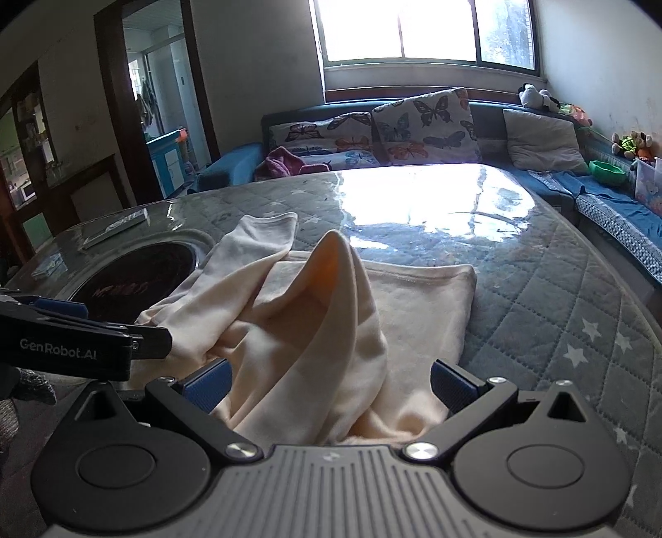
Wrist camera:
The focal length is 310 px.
From the viewpoint, the spot at (x=421, y=64) is farther than the spot at (x=318, y=263) by approximately 1795 mm.
A straight line from the cream garment at pixel (x=331, y=323) to the spot at (x=421, y=64) would be 2727 mm long.
The range from the camera to the cream garment at pixel (x=331, y=323) is 194 mm.
In camera coordinates, the spot at (x=435, y=324) has a depth of 220 mm.
